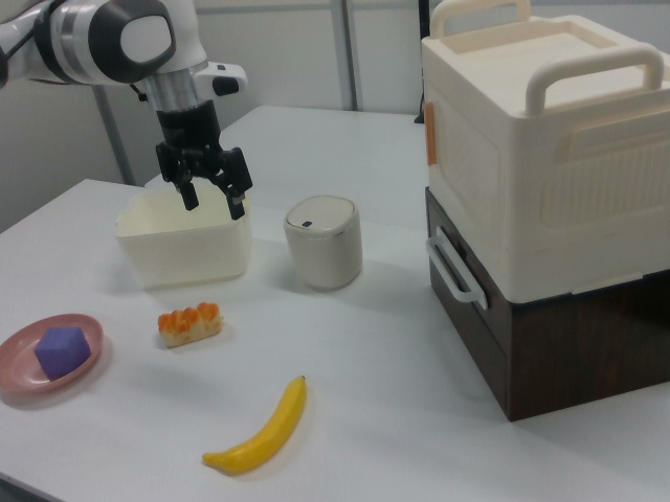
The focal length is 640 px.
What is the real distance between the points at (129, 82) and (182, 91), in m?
0.083
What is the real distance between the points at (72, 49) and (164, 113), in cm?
16.3
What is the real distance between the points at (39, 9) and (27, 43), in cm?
4.2
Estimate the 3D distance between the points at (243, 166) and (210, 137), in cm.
5.7
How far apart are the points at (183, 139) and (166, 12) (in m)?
0.161
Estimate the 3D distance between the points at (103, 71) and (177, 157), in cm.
20.7
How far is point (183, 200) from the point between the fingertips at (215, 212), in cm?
5.2
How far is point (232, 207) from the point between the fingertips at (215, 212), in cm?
5.4
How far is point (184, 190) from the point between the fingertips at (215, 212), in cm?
5.5
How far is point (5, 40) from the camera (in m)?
0.704
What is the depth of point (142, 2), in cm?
71.4
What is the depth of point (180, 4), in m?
0.760
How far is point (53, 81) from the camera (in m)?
0.764
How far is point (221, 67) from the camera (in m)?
0.830
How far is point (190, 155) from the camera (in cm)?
87.6
